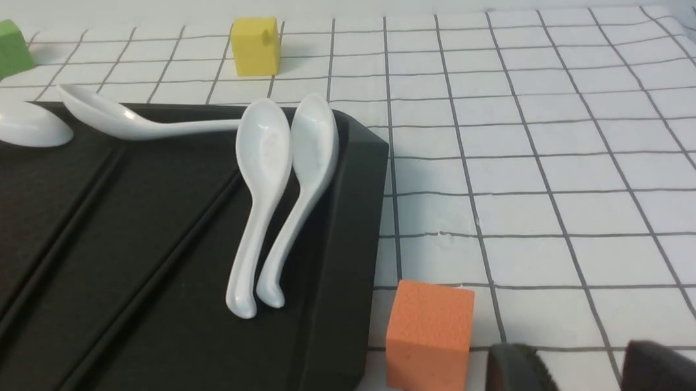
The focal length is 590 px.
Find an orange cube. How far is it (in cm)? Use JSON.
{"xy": [429, 337], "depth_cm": 26.9}
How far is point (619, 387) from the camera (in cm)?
29.3
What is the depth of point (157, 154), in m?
0.449
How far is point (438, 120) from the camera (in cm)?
49.0
